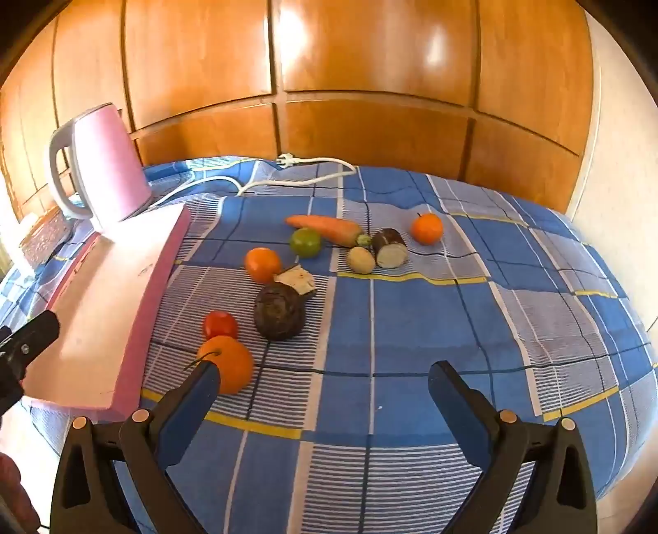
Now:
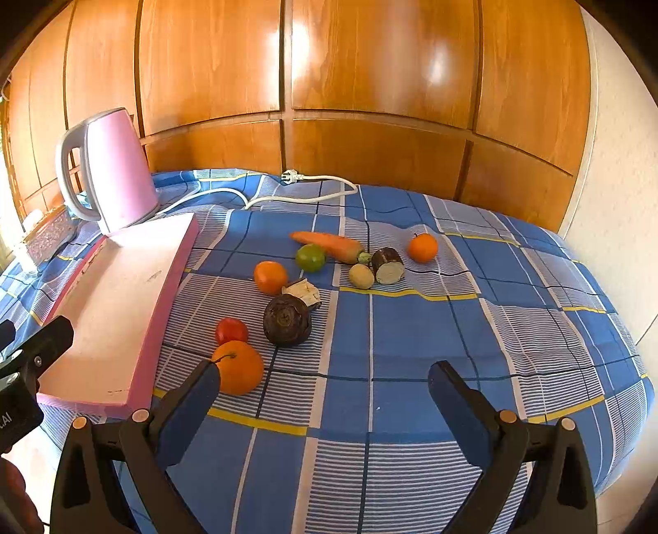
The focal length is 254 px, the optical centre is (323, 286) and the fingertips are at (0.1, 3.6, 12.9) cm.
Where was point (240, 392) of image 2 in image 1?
[228, 391]
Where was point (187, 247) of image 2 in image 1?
[178, 239]
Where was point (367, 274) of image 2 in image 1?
[367, 257]
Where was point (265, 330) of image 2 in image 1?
[256, 323]
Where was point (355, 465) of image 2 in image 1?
[354, 471]
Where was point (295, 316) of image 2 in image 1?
[287, 307]
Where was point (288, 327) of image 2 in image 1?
[279, 319]
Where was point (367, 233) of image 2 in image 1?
[367, 215]
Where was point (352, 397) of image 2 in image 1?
[350, 395]
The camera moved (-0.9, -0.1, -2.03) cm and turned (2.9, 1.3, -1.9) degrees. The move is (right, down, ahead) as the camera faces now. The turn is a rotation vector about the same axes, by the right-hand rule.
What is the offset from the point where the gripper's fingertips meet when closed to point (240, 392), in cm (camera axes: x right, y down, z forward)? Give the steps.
Match in image 1: (228, 391)
Lens distortion: too large to triangulate
Estimated depth ≈ 16.3 cm
Right of the camera ≈ -5.9 cm
Down from the camera ≈ 7.6 cm
From the fingertips = (right, down, depth) − fingertips = (-5.9, 7.6, 16.3) − (0.1, 3.6, 12.9) = (-6.0, 4.0, 3.4) cm
Between the fingers? no
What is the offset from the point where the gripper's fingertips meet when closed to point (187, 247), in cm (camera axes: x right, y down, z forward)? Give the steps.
Match in image 1: (178, 239)
Lens distortion: too large to triangulate
Estimated depth ≈ 29.8 cm
Right of the camera ≈ -18.0 cm
Down from the camera ≈ -5.1 cm
From the fingertips = (right, down, depth) − fingertips = (-18.0, -5.1, 29.8) − (0.1, 3.6, 12.9) = (-18.1, -8.7, 16.9) cm
Between the fingers? no
